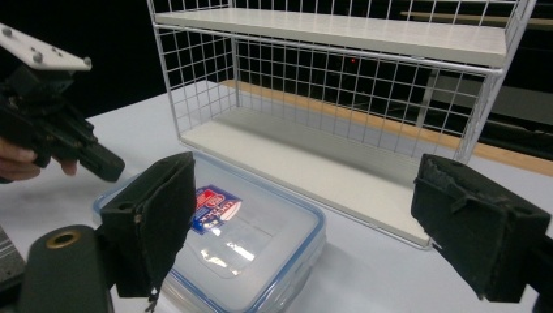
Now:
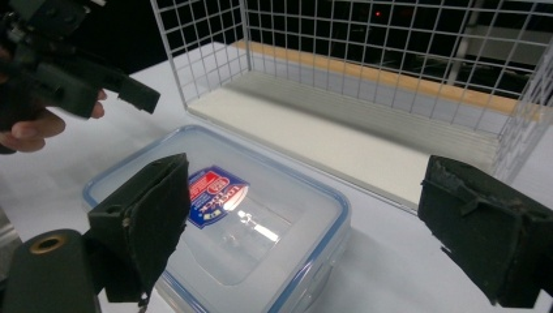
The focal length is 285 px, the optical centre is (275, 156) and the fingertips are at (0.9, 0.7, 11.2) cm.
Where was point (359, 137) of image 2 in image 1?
[334, 166]
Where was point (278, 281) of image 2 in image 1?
[266, 275]
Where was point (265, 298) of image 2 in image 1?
[256, 287]
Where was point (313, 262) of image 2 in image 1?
[295, 261]
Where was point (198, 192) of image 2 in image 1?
[198, 206]
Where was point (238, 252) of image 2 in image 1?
[233, 253]
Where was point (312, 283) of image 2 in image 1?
[294, 278]
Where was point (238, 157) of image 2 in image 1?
[231, 178]
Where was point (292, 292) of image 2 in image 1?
[278, 284]
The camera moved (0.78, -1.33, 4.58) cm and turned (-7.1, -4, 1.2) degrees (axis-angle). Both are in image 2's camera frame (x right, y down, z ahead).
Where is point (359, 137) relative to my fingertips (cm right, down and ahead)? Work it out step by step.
In image 1: (334, 166)
Lens distortion: small
Corrected for the turn = (334, 166) rotated by (7.1, 4, -1.2) degrees = (355, 129)
Parallax in y = 129 - 137 = -8 px, too small to triangulate
Depth ≈ 34.8 cm
Right of the camera = (x - centre x) * depth / focal length = (359 - 275) * 34.8 / 285 = 10.3 cm
Down from the camera = (y - centre y) * depth / focal length = (137 - 156) * 34.8 / 285 = -2.3 cm
From the fingertips = (right, down, depth) - fingertips = (10.3, -2.3, 34.8) - (0.9, 0.7, 11.2) = (9.4, -3.0, 23.6) cm
Would closing now pinch that exact spot? no
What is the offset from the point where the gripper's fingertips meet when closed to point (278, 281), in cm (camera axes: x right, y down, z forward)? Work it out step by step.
In image 1: (266, 275)
Lens distortion: small
Corrected for the turn = (266, 275) rotated by (7.1, 4, -1.2) degrees = (288, 235)
Parallax in y = 235 - 281 = -46 px
Pixels from centre = 235 - 156 = 79 px
Depth = (focal length * move down - pixels from centre * move ahead) / parallax = (285 * (-1.33) - 79 * 4.58) / (-46) = (-379.05 - 361.82) / (-46) = -740.87 / (-46) = 16.1 cm
Right of the camera = (x - centre x) * depth / focal length = (278 - 275) * 16.1 / 285 = 0.2 cm
Down from the camera = (y - centre y) * depth / focal length = (281 - 156) * 16.1 / 285 = 7.1 cm
From the fingertips = (right, down, depth) - fingertips = (0.2, 7.1, 16.1) - (0.9, 0.7, 11.2) = (-0.7, 6.4, 4.9) cm
Would closing now pinch that exact spot? no
